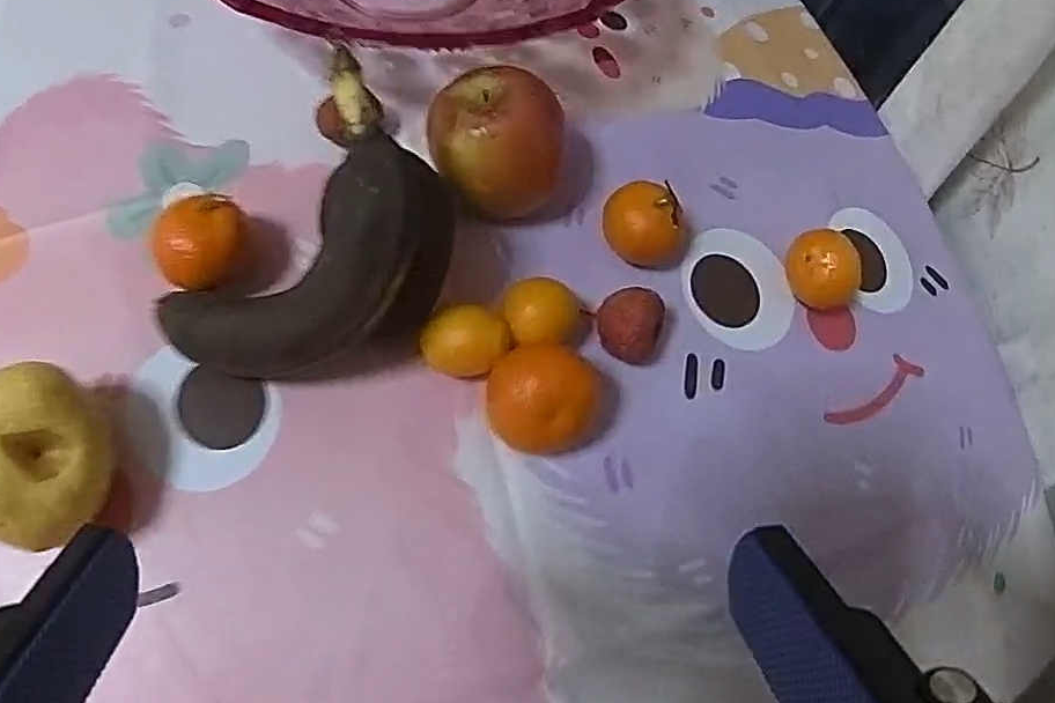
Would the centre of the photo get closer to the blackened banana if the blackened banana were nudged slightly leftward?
no
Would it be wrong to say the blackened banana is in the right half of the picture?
yes
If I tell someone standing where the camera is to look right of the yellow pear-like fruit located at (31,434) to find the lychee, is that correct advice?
yes
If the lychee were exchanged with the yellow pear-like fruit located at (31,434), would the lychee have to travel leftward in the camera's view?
yes
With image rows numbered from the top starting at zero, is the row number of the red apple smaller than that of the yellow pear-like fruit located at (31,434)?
yes
